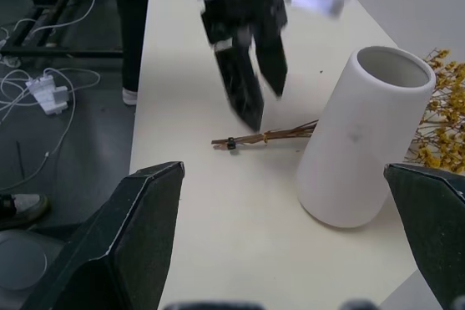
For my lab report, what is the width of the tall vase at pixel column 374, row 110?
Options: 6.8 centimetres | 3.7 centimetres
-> 6.8 centimetres
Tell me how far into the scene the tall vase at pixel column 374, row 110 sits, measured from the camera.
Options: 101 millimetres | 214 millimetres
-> 214 millimetres
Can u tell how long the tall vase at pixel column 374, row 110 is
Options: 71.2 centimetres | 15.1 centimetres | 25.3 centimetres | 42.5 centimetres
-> 15.1 centimetres
